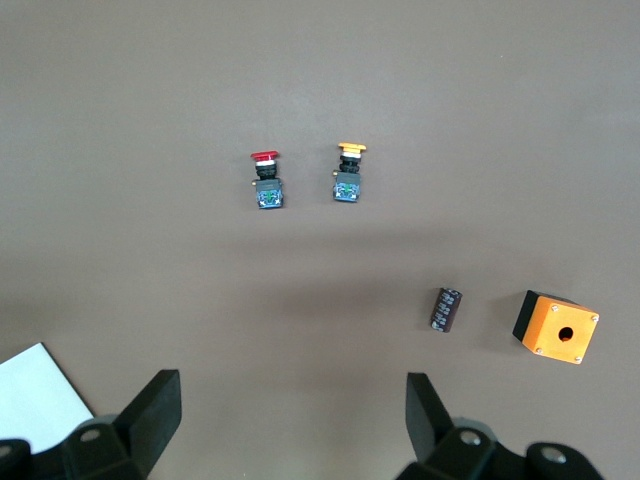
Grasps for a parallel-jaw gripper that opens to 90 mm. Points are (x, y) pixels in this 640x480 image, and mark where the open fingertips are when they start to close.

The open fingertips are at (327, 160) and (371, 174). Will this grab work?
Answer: Yes

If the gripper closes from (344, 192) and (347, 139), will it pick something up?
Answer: No

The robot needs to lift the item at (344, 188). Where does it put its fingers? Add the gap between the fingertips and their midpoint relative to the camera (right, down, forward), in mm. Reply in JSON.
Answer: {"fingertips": [[326, 170], [366, 174]], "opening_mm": 57, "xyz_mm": [34, -98, 552]}

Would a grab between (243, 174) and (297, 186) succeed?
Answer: Yes

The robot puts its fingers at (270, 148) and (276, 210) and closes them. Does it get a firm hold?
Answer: Yes

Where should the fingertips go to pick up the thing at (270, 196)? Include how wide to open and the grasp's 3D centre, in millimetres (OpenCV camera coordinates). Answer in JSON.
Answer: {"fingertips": [[247, 182], [287, 178]], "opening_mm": 58, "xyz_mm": [-78, -88, 554]}

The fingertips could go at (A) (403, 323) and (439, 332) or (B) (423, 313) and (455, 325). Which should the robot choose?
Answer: B

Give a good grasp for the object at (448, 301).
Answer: [[429, 303], [458, 312]]

